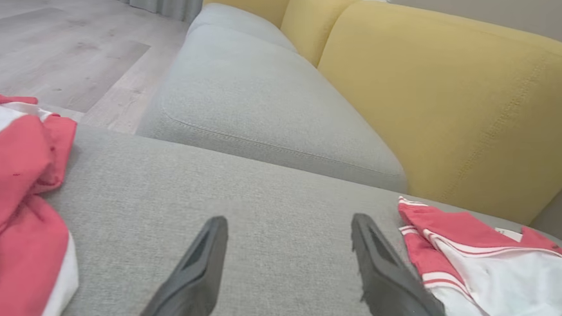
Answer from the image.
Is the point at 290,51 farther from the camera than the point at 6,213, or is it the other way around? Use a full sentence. Ranking the point at 290,51 and the point at 6,213 by depth, the farther comes out as the point at 290,51.
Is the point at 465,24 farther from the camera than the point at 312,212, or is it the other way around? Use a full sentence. Ranking the point at 465,24 and the point at 312,212 by depth, the farther comes out as the point at 465,24.
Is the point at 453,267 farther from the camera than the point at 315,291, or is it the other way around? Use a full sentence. Ranking the point at 453,267 and the point at 315,291 by depth, the farther comes out as the point at 453,267.
